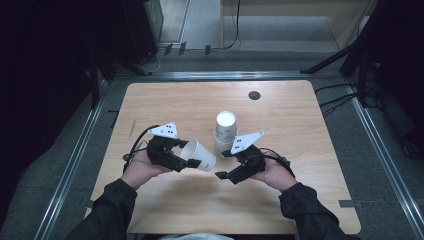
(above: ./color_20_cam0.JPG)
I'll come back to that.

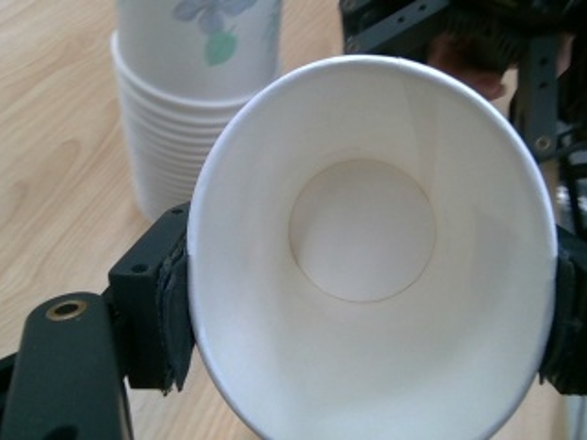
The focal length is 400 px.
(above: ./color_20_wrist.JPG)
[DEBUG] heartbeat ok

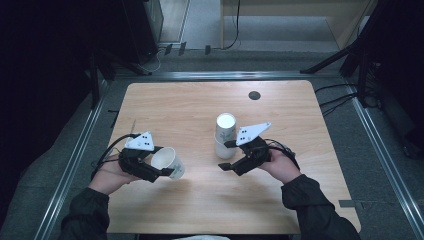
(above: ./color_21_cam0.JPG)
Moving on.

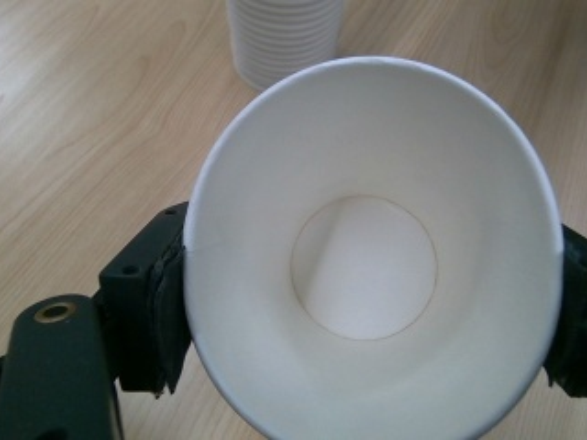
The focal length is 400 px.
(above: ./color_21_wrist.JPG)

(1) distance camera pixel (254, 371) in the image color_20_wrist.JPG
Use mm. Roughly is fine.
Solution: 82 millimeters
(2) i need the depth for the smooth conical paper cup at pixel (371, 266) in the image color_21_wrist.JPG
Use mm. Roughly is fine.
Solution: 124 millimeters
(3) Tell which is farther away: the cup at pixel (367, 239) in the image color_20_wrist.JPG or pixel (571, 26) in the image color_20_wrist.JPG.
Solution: pixel (571, 26) in the image color_20_wrist.JPG
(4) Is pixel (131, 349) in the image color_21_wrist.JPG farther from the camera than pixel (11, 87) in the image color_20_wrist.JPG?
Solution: no
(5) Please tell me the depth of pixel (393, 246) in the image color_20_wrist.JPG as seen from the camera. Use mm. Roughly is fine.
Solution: 115 millimeters
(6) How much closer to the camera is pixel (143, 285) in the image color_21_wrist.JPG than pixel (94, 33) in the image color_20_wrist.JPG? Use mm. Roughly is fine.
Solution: 254 millimeters
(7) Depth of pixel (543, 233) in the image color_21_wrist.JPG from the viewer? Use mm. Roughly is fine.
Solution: 78 millimeters
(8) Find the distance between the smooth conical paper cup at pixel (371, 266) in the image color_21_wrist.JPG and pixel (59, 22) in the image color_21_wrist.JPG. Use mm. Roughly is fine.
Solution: 305 millimeters
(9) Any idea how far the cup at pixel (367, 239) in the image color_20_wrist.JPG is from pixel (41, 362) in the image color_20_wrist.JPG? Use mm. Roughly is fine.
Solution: 85 millimeters
